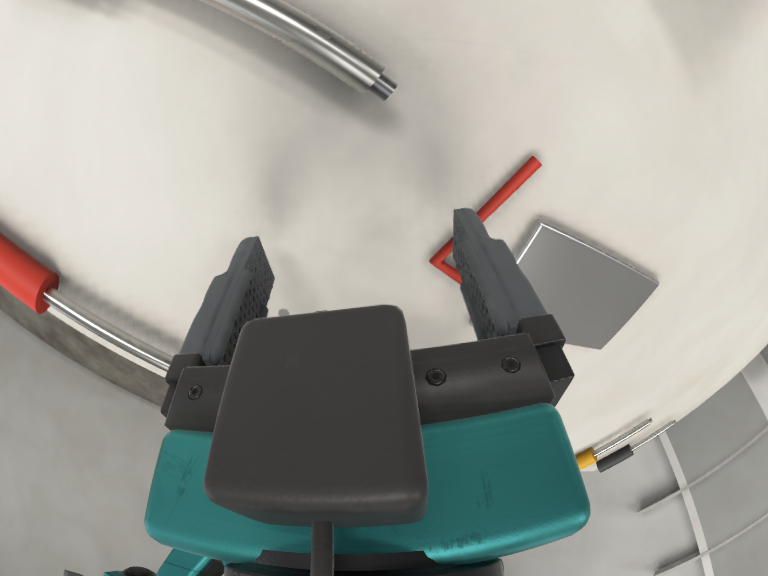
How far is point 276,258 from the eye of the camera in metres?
0.199

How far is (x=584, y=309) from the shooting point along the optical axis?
0.790ft

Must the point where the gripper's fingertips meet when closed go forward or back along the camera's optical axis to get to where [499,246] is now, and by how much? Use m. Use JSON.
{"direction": "back", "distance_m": 0.038}

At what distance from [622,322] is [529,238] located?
17.5cm

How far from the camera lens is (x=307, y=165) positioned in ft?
0.527

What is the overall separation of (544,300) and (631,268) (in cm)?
8.9

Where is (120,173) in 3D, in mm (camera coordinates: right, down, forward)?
(-166, -72, 145)

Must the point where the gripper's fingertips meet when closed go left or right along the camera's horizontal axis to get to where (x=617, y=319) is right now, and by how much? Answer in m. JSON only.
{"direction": "right", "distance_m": 0.243}

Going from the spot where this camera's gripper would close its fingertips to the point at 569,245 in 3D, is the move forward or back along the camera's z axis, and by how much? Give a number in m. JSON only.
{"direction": "forward", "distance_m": 0.039}

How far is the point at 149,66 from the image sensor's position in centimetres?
10.9

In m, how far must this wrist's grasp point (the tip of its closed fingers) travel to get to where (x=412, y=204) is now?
0.047

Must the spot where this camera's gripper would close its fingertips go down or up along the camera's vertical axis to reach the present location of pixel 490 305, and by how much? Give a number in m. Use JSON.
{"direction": "down", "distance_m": 0.027}

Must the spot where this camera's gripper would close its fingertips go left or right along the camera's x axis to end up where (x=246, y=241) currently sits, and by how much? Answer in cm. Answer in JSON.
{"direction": "left", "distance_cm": 5.3}

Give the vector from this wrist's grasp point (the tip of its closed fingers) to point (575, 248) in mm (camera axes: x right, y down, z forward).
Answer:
(148, -6, 41)

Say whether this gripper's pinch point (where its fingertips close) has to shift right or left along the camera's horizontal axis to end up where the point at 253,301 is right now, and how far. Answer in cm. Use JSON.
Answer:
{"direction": "left", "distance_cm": 4.5}

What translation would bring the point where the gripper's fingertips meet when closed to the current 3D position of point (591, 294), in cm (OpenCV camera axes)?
(18.7, 2.7, 7.3)

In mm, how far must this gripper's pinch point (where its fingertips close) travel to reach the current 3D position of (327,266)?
55

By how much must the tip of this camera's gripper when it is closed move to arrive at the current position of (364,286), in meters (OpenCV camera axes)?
(0.000, 0.020, 0.063)

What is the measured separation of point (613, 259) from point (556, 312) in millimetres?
66

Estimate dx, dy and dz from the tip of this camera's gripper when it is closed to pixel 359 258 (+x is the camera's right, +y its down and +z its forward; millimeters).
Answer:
(-3, 3, 47)
